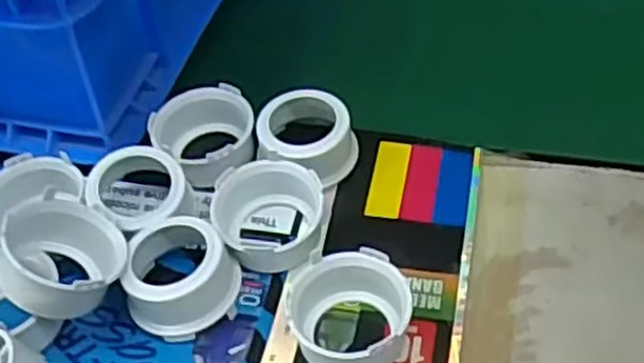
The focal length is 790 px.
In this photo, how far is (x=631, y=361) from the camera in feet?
1.119

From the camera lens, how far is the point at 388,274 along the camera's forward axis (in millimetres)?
349

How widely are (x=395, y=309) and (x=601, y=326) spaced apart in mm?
95

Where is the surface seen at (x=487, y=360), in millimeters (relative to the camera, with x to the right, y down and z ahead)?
(73, 79, 347)

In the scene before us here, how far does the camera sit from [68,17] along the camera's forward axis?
1.197 ft

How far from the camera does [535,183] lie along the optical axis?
40.9cm

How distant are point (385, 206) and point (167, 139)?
4.82 inches

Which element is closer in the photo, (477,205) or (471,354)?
(471,354)

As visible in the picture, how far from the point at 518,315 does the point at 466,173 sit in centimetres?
8.7

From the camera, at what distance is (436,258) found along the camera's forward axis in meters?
0.384

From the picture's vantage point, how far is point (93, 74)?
0.397 m

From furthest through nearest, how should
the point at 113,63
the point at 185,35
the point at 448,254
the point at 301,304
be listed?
the point at 185,35
the point at 113,63
the point at 448,254
the point at 301,304

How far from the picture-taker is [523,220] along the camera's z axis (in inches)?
15.53

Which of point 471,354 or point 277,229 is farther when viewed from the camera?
point 277,229

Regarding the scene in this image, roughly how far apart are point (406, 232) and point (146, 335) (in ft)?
0.440

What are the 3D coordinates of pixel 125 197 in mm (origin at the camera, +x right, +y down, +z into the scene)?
(-104, 8, 423)

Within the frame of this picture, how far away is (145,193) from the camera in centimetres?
42.7

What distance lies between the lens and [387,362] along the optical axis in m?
0.349

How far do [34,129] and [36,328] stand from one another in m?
0.126

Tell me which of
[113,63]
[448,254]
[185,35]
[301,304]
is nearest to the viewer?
[301,304]

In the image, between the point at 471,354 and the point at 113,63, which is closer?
the point at 471,354

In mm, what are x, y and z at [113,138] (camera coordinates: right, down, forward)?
(-112, -23, 429)
